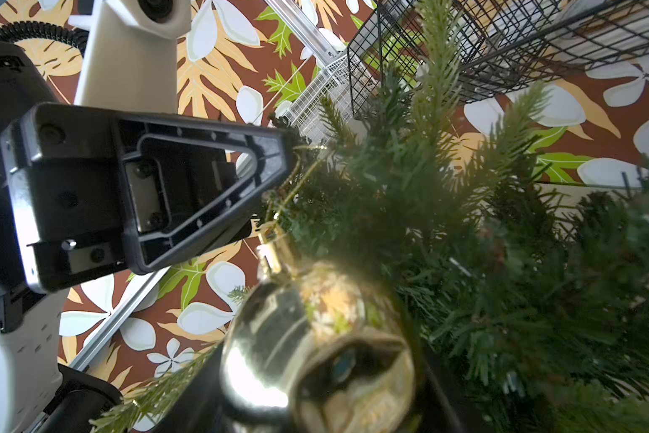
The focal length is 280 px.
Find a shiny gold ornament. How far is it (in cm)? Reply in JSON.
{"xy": [340, 397], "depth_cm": 6.0}
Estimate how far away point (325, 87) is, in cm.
69.8
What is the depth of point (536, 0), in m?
0.30
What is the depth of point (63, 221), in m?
0.11
